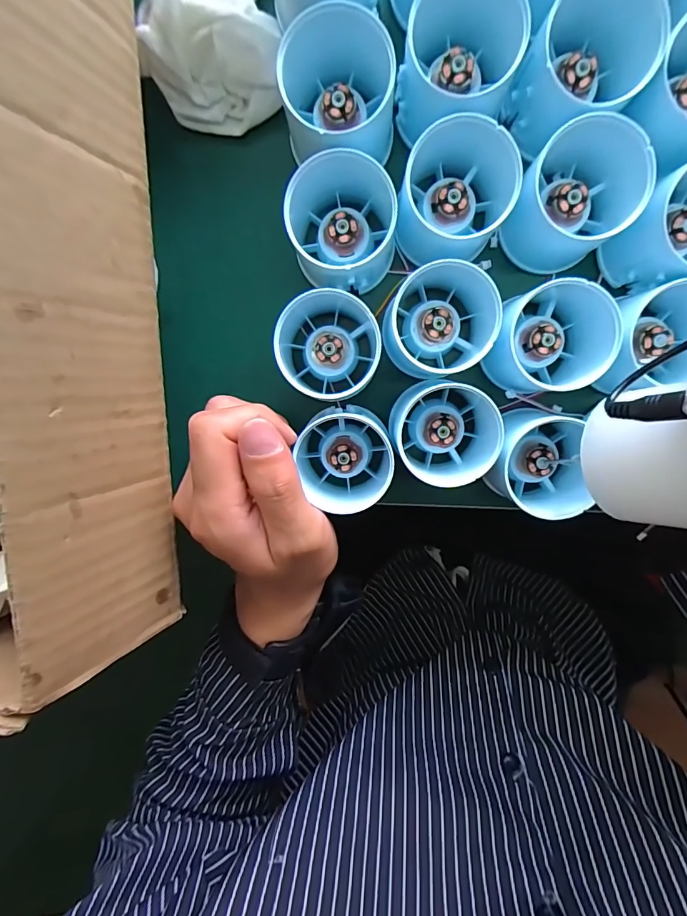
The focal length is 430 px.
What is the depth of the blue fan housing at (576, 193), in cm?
21.4
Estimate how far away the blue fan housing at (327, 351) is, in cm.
23.0
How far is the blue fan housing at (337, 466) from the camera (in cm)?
24.2
